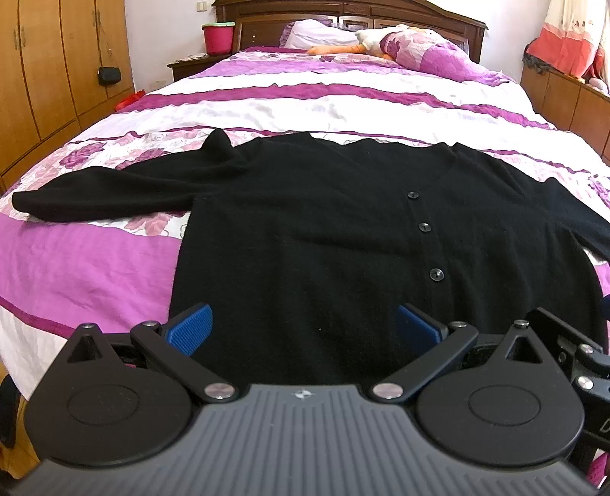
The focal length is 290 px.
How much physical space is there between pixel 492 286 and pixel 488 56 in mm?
2543

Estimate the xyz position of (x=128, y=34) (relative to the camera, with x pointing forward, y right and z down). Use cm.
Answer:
(173.1, -162.1, -188.4)

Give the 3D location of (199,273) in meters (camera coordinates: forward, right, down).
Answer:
(0.214, -0.083, 0.028)

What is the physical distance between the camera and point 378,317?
0.194m

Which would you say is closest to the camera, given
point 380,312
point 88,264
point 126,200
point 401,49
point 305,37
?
point 380,312

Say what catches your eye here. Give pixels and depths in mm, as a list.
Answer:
- black button-front cardigan (305, 229): 253 mm
- red bucket (218, 38): 1656 mm

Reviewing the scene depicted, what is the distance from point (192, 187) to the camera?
29.1cm

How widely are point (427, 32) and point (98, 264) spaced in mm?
1608

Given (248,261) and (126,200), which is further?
(126,200)

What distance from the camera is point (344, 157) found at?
359 mm

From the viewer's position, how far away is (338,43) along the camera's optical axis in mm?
1604

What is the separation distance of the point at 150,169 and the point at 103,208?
0.088 m

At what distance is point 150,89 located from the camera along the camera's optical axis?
212.4 cm

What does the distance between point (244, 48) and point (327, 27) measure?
0.633 m

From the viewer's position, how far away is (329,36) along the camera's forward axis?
5.207 ft

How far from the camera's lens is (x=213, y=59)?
165.4 cm

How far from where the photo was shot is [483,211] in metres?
0.275

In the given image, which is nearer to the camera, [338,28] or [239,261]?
[239,261]
